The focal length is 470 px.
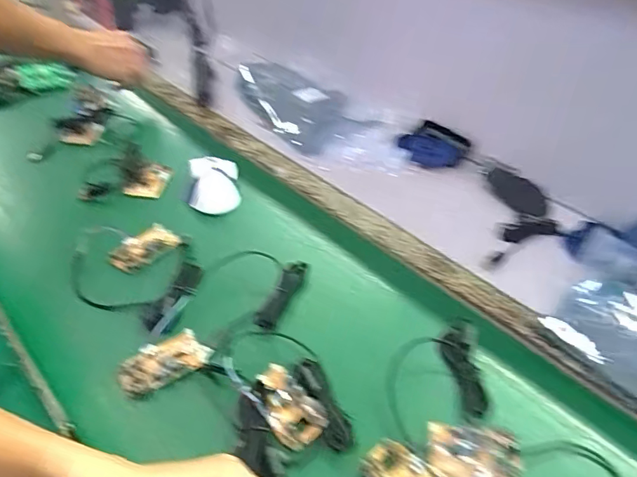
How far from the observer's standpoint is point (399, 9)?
1.001 m

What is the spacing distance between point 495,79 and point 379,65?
371mm

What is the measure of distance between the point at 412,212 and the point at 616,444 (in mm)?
395

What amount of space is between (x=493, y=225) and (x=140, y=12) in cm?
109.5

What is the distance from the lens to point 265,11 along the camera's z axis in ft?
4.478

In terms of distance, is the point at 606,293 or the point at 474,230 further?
the point at 474,230

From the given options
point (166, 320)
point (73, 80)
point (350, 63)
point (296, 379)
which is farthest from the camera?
point (350, 63)

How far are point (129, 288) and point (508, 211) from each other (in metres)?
0.547

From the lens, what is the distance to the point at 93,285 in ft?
1.925

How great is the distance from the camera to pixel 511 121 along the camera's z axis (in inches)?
39.79

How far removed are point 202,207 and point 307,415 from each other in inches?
14.29

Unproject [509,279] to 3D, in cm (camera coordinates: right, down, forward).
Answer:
(25.3, 5.4, 61.6)

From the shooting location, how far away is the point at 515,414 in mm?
456

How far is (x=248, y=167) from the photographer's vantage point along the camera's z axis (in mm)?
774

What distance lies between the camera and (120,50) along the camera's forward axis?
824 millimetres

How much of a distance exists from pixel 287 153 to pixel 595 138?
615 mm

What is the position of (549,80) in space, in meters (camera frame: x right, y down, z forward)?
(0.433, -0.296, 0.873)

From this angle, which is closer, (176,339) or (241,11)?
(176,339)

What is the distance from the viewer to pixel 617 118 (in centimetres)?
85.7

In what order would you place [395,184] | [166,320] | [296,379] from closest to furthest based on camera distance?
[296,379], [166,320], [395,184]

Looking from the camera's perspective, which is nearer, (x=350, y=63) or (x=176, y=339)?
(x=176, y=339)

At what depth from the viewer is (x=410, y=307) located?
56.3 cm

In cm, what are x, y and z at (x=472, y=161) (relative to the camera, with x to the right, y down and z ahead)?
(27.1, -13.5, 81.7)
